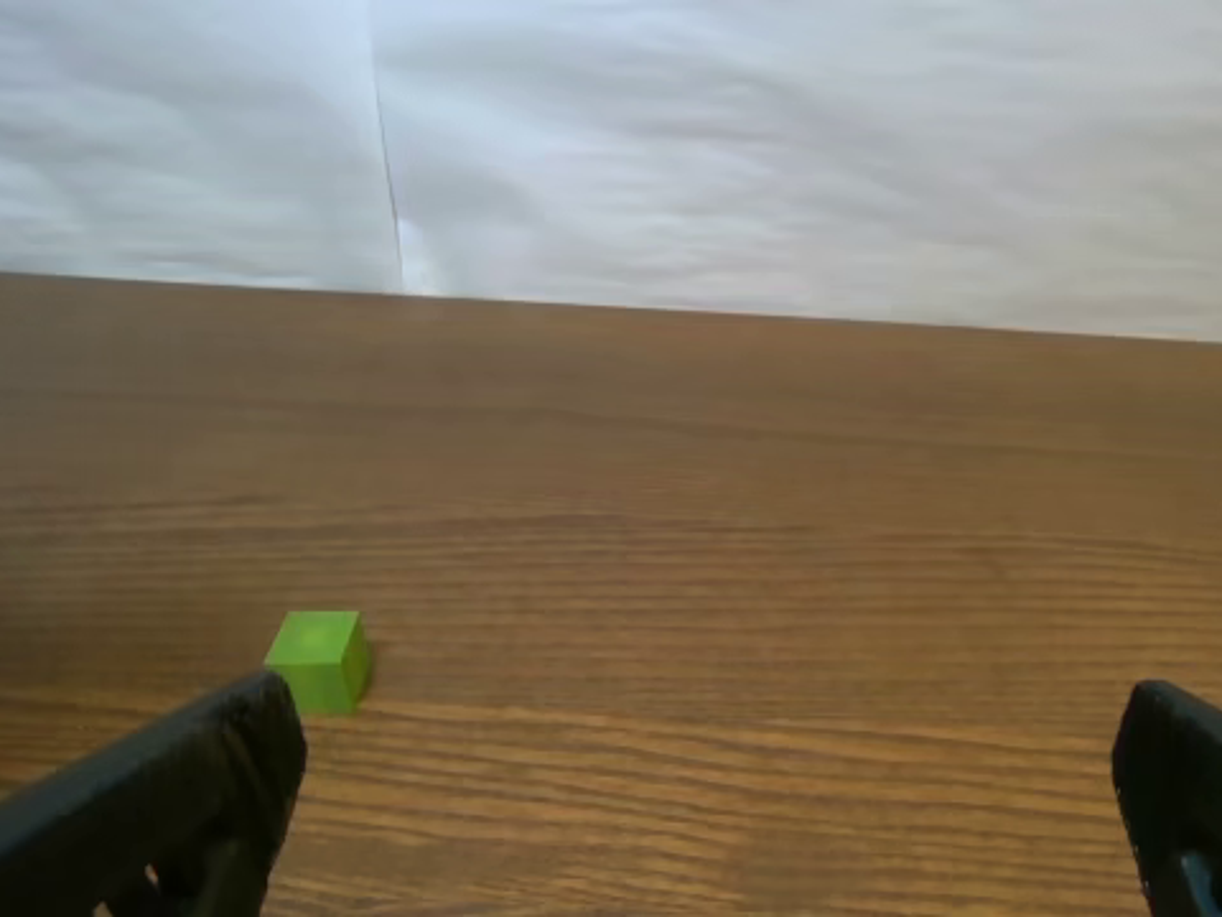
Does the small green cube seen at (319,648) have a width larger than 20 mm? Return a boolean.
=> true
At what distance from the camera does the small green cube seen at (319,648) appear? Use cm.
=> Depth: 29.4 cm.
